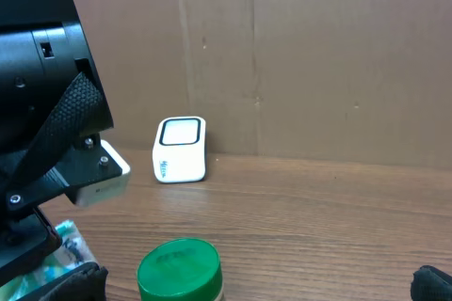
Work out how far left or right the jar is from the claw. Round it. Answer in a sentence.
My estimate is 7 cm to the left.
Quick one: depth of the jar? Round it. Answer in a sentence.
The camera is 23 cm from the jar.
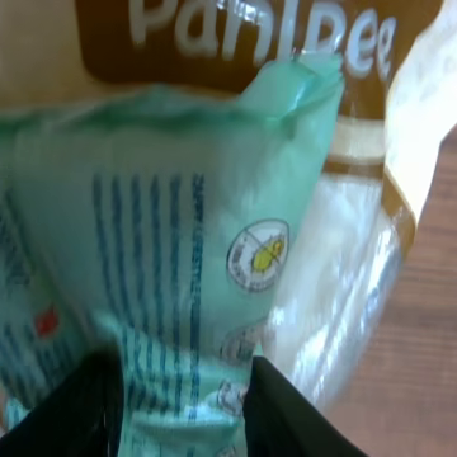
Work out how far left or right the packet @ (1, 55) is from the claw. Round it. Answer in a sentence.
My estimate is 4 cm to the left.
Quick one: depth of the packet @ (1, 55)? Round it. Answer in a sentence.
The camera is 10 cm from the packet @ (1, 55).
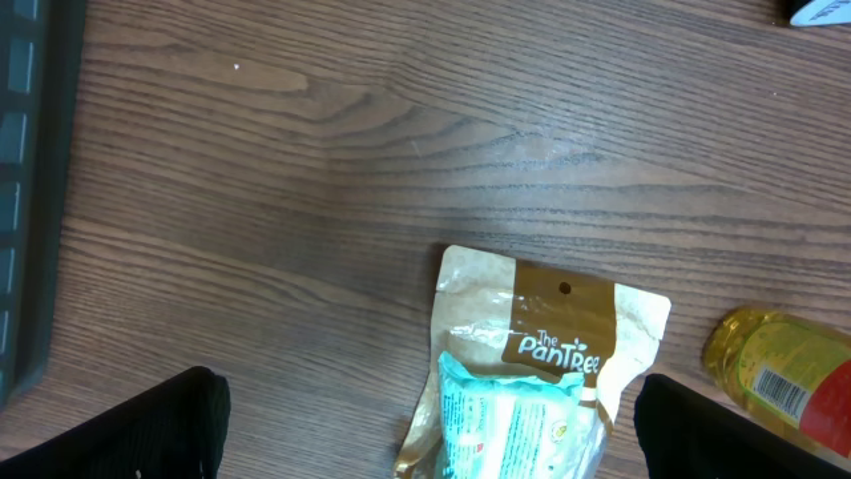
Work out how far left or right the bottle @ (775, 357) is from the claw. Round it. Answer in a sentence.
My estimate is 19 cm to the right.
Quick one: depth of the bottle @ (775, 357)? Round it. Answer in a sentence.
The camera is 23 cm from the bottle @ (775, 357).
